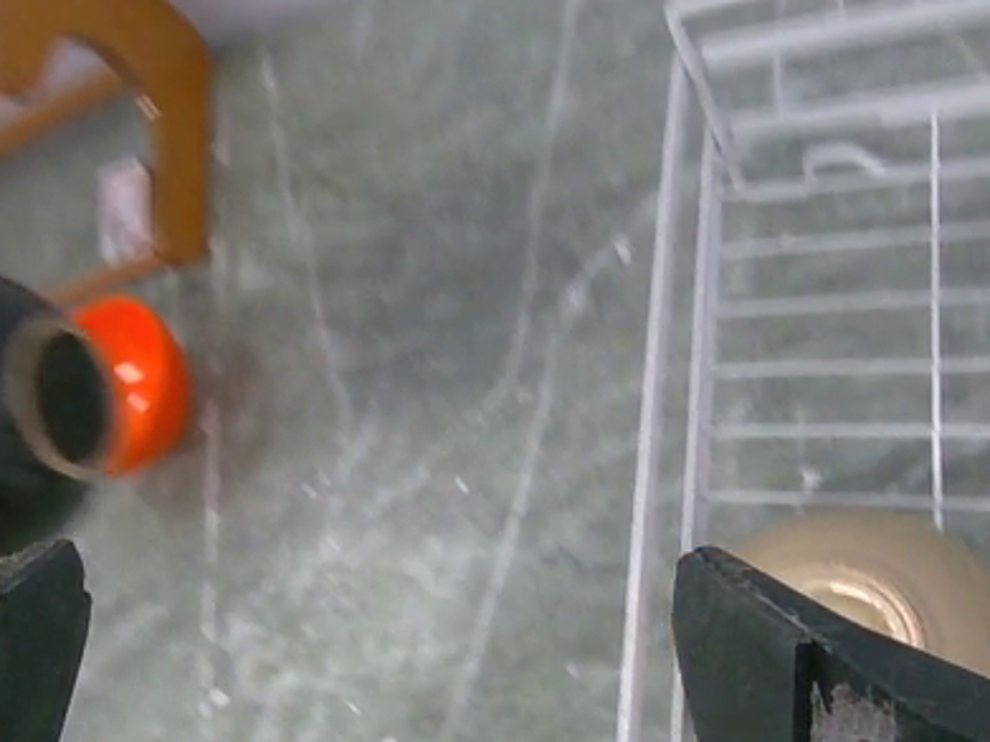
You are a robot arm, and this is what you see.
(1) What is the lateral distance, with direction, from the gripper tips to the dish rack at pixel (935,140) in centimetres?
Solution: Right 22.7 cm
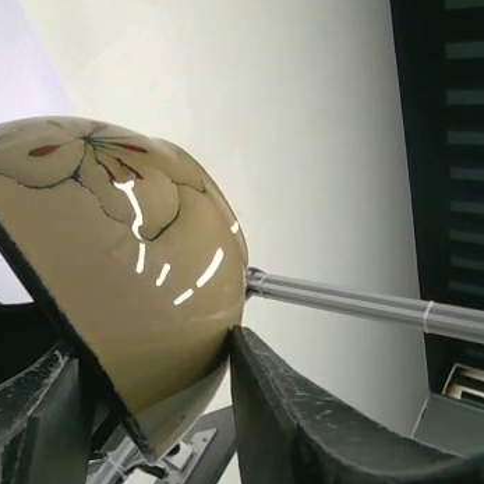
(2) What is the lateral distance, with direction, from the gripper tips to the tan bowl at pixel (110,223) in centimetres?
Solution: Left 1.4 cm
